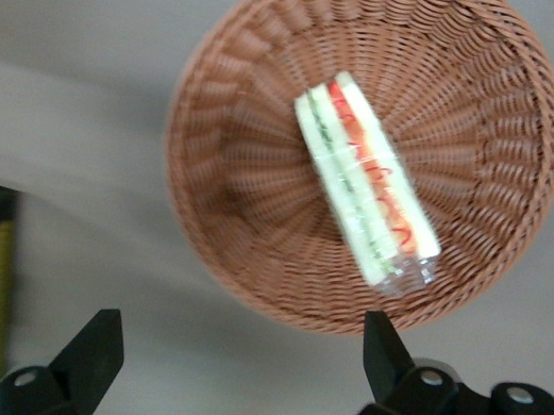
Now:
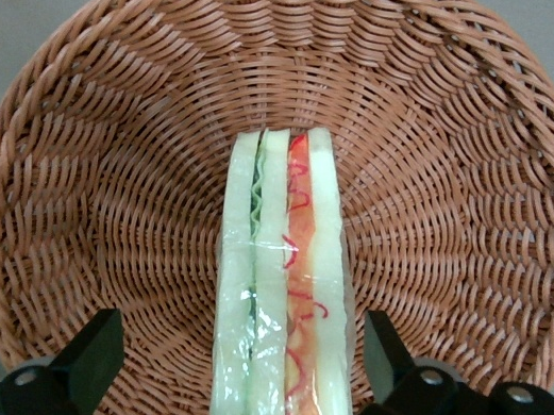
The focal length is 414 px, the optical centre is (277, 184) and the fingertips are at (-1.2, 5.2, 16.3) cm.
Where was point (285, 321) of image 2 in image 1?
[369, 184]
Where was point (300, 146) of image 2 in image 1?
[334, 88]
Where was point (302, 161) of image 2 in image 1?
[339, 97]
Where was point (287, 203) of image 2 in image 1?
[342, 124]
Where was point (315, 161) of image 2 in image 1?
[346, 93]
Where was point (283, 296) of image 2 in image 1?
[362, 173]
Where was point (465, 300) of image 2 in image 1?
[484, 177]
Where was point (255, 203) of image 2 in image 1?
[324, 133]
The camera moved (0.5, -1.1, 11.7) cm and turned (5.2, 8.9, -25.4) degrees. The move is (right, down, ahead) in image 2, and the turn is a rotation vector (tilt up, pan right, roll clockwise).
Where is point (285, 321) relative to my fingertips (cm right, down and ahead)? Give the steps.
Same point in image 1: (369, 184)
Lens distortion: small
With the camera's turn undone = (369, 184) rotated by (-5.2, -8.9, 25.4) degrees = (289, 245)
Disparity in y = 245 − 321 = -76 px
Pixels from centre = 245 − 184 = 61 px
Depth = (focal length × move down − pixels from centre × move ahead) / disparity = (414 × (-1.1) − 61 × 11.7) / (-76) = (-455.4 − 713.7) / (-76) = -1169.1 / (-76) = 15.4 cm
Right of the camera = (x − centre x) × depth / focal length = (285 − 277) × 15.4 / 414 = 0.3 cm
Down from the camera = (y − centre y) × depth / focal length = (321 − 184) × 15.4 / 414 = 5.1 cm
Offset = (right, down, depth) − fingertips = (0.3, 5.1, 15.4) − (-1.2, 5.2, 16.3) = (1.5, -0.1, -0.9) cm
Would the fingertips close on that exact spot? yes
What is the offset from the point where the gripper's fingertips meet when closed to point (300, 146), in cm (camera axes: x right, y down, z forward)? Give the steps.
Same point in image 1: (334, 88)
Lens distortion: small
With the camera's turn undone = (334, 88) rotated by (-5.2, -8.9, 25.4) degrees = (297, 146)
Disparity in x = 297 − 300 = -3 px, too small to triangulate
Estimated depth ≈ 19.3 cm
Right of the camera = (x − centre x) × depth / focal length = (300 − 277) × 19.3 / 414 = 1.1 cm
Down from the camera = (y − centre y) × depth / focal length = (146 − 184) × 19.3 / 414 = -1.8 cm
Offset = (right, down, depth) − fingertips = (1.1, -1.8, 19.3) − (-1.2, 5.2, 16.3) = (2.3, -7.0, 3.0) cm
Would the fingertips close on that exact spot? no
